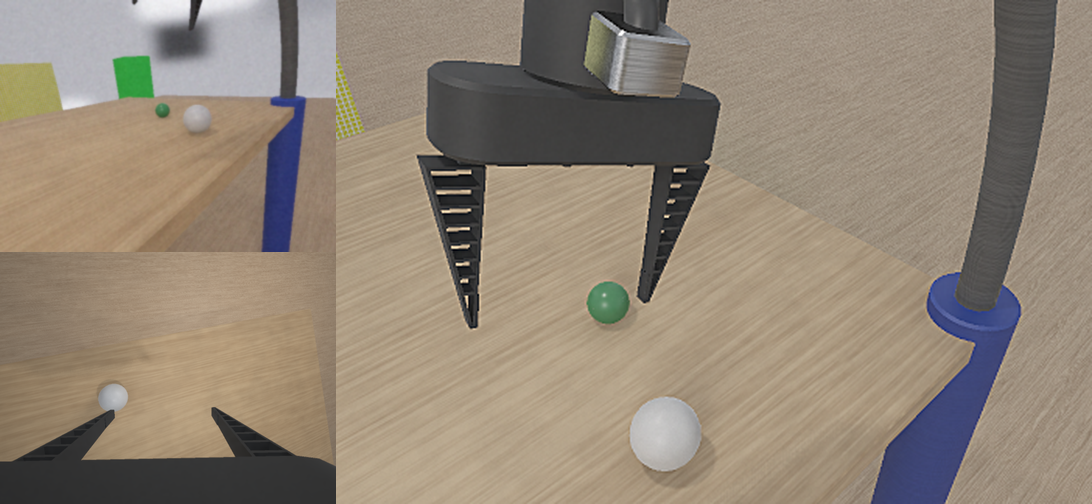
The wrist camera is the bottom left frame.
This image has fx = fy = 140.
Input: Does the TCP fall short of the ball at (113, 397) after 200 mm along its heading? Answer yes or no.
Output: no
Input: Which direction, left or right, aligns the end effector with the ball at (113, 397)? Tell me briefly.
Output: Easy: left.
